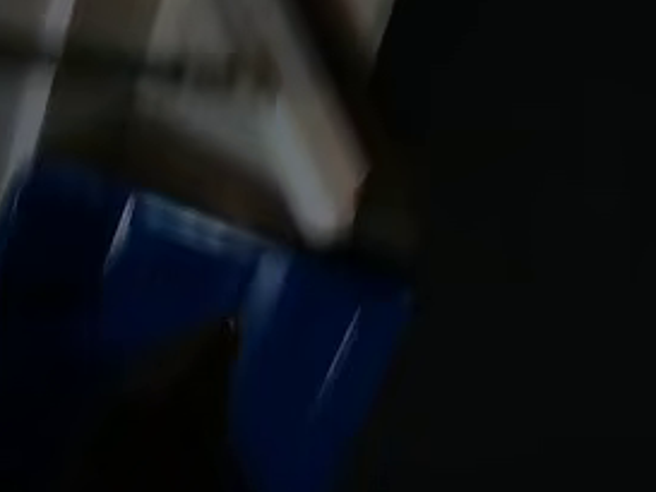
The camera is separated from pixel x=368, y=342 by 82.9 cm.
The picture puts pixel x=342, y=212 at a depth of 73.0 cm.
Pixel x=342, y=212 and pixel x=352, y=445 are 23.3 cm apart.
The z-distance from the camera to pixel x=400, y=325 is 82.1 cm.
